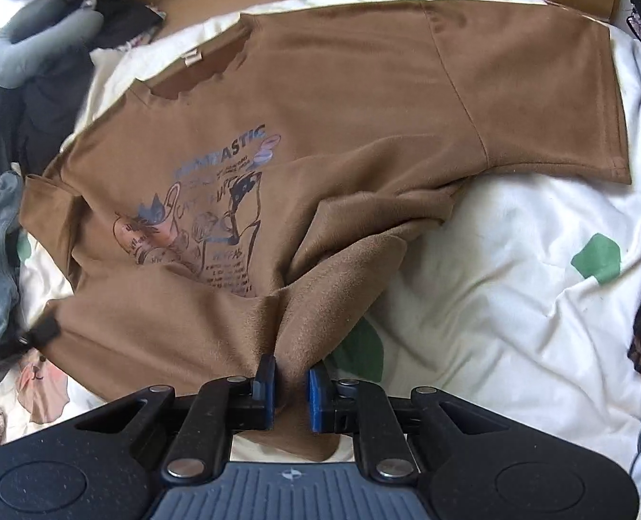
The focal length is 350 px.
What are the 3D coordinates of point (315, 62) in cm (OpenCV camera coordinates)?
(-0.1, -20.5, 32.9)

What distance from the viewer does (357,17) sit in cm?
32.6

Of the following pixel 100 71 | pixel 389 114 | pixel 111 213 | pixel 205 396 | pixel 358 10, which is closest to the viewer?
pixel 205 396

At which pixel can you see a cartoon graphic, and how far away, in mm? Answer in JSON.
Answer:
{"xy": [202, 225], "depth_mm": 329}

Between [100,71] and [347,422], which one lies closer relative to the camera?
[347,422]

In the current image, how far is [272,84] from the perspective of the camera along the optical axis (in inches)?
13.49

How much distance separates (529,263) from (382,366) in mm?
132

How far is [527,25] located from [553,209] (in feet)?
0.633

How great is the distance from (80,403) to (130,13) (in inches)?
28.09

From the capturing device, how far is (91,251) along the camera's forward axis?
14.95 inches

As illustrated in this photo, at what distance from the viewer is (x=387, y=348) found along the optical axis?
0.797 ft

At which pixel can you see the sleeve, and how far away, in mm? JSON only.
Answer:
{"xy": [536, 91], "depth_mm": 241}

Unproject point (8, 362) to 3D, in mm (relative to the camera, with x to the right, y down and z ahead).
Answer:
(-513, 162, 402)

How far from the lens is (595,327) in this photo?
19.7 cm

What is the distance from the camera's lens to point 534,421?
20.1cm

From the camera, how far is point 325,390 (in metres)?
0.096

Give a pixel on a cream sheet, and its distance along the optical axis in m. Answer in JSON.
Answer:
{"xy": [498, 292], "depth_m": 0.229}

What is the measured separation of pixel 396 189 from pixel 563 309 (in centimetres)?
15.2

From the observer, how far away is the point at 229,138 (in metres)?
0.342
